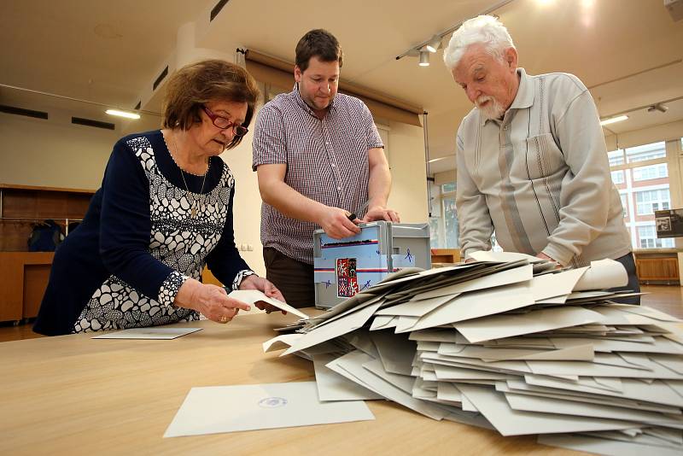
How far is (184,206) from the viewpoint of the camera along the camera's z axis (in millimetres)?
994

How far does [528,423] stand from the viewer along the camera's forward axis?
28cm

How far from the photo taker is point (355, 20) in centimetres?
411

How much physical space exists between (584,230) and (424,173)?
581 cm

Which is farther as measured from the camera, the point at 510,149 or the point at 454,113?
the point at 454,113

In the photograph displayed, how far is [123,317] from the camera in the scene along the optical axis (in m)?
0.98

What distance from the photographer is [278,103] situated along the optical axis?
4.73 ft

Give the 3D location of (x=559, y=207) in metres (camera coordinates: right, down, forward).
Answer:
(0.63, -0.06, 1.17)

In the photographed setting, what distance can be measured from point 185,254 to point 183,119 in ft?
1.10

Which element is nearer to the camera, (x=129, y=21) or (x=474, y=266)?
(x=474, y=266)

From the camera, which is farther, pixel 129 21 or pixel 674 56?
pixel 674 56

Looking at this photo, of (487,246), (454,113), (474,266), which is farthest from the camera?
(454,113)

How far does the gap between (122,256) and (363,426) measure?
2.42ft

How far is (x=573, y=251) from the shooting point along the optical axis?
1047mm

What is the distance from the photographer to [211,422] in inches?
13.8

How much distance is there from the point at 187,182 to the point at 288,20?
3.63 m

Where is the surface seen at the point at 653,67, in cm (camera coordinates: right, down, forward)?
(435, -223, 560)

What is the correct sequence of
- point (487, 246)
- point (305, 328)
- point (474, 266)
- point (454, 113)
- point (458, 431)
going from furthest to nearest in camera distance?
point (454, 113), point (487, 246), point (305, 328), point (474, 266), point (458, 431)

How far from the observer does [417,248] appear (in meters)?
1.06

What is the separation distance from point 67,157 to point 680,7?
8624mm

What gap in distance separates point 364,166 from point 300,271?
0.46 metres

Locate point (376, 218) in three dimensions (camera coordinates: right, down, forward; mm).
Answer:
(98, -28, 1137)

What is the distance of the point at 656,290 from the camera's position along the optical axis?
688 centimetres
